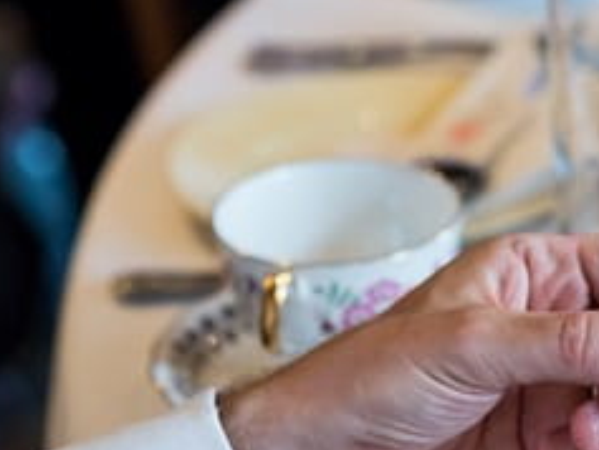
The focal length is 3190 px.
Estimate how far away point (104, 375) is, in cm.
124.3
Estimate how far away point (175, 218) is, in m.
1.376
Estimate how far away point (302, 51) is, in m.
1.538
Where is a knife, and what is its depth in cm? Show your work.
Position in the image: (360, 54)
Endpoints: (246, 59), (491, 46)
Apparent span = sqrt((491 - 246)**2 + (59 - 46)**2) = 245 px
True span ~ 11.8 cm
Distance from the camera = focal length * true span / apparent span = 3190 * 11.8 / 245 = 153.6 cm
